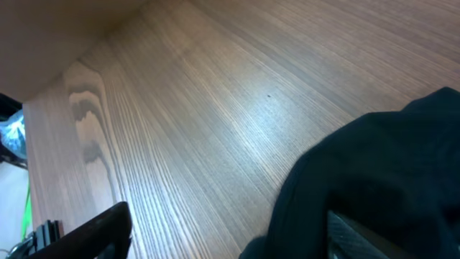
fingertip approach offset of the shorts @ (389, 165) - 6.0 in.
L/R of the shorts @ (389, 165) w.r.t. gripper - Right.
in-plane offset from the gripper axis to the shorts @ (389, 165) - Right by 7.2 in, then down by 3.1 in.
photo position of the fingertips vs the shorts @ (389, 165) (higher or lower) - Lower.
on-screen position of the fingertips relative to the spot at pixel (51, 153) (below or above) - Below.
